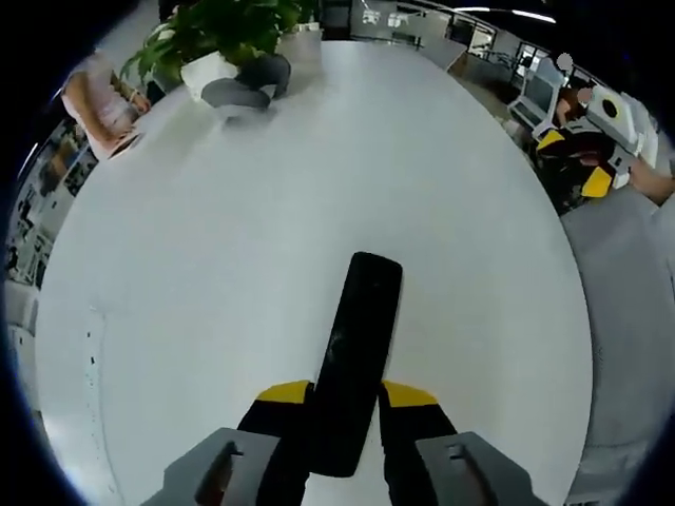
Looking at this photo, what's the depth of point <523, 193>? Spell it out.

twenty-two centimetres

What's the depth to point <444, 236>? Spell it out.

eighteen centimetres

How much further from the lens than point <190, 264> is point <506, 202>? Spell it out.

five centimetres

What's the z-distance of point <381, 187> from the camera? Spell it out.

twenty centimetres

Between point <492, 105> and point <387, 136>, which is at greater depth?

point <492, 105>

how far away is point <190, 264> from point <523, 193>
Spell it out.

thirty-nine centimetres

